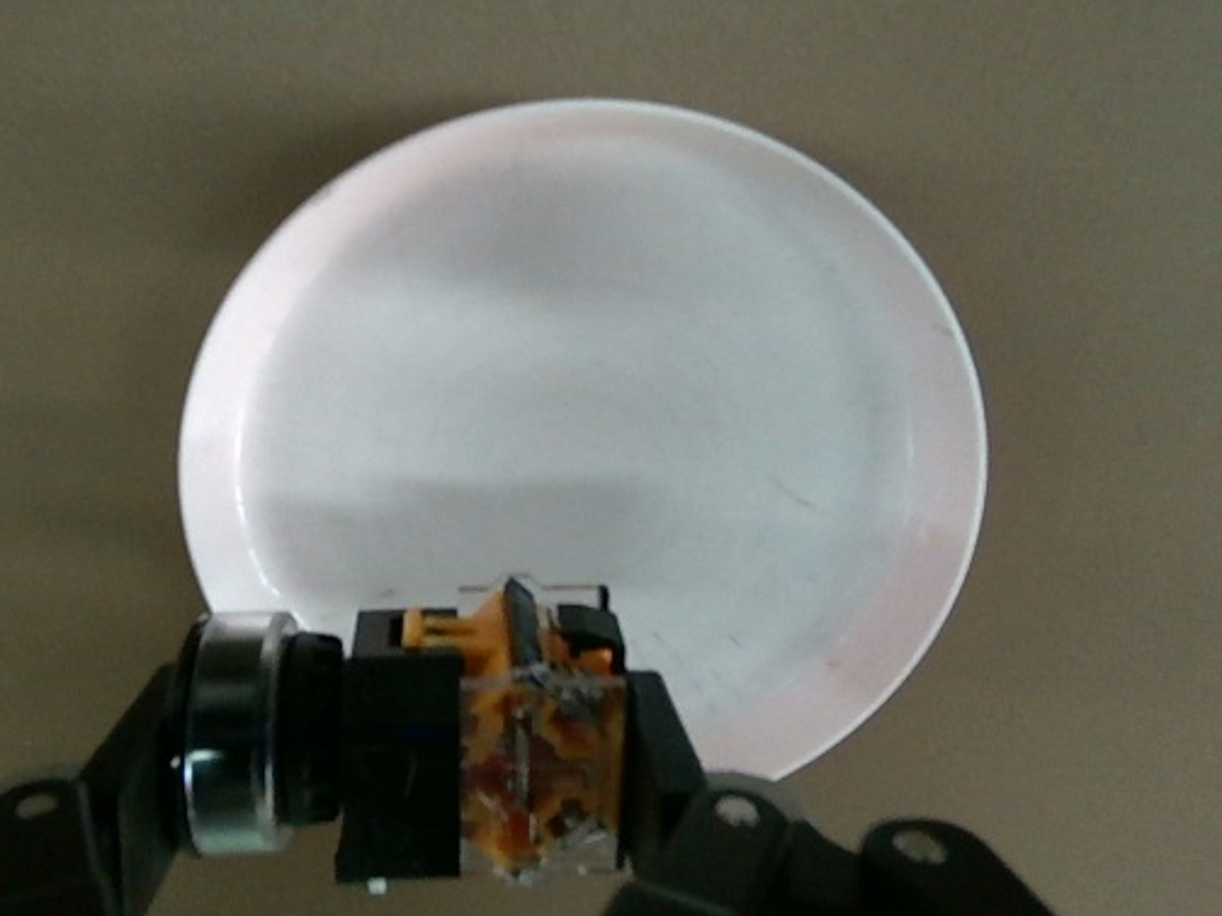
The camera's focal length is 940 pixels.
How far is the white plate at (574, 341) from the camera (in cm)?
21.2
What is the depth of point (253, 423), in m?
0.227
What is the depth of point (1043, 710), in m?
0.255
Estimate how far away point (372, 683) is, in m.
0.135
